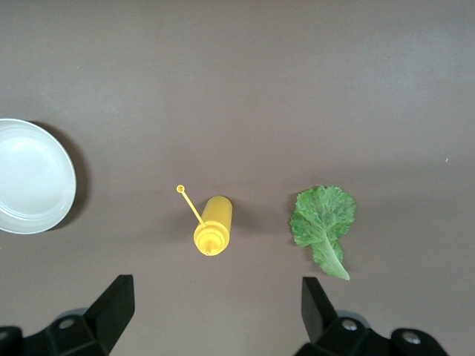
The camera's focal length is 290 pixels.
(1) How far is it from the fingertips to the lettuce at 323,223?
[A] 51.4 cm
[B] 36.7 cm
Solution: [B] 36.7 cm
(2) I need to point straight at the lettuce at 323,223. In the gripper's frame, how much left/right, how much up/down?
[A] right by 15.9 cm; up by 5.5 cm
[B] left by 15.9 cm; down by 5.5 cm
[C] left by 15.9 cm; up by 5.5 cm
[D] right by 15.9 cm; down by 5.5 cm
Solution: [D] right by 15.9 cm; down by 5.5 cm
